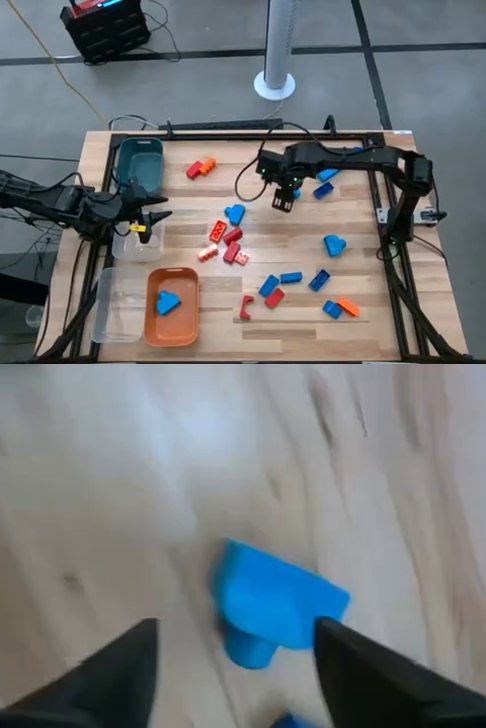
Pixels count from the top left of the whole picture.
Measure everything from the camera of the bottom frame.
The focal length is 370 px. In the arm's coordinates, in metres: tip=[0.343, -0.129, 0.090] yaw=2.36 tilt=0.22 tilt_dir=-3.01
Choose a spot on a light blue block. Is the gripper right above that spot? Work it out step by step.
Light blue block: at (279, 603)
Where the gripper would land: (194, 575)
Error right in the image ≈ 0.040 m
Error up in the image ≈ -0.011 m
Image right, in the arm's axes = (cos(yaw), sin(yaw)) = (cos(2.36), sin(2.36)) = (-0.710, 0.704)
Image up, in the arm's axes = (-sin(yaw), cos(yaw)) = (-0.704, -0.710)
Move = error right · image right + error up · image up = 0.040 · (-0.710, 0.704) + (-0.011) · (-0.704, -0.710) = (-0.021, 0.036) m
Goal = tip + move = (0.343, -0.129) + (-0.021, 0.036) = (0.322, -0.093) m
Length of the move = √((-0.021)² + 0.036²) = 0.042 m
Lined up (within 0.02 m)? 0.042 ≥ 0.02, so no
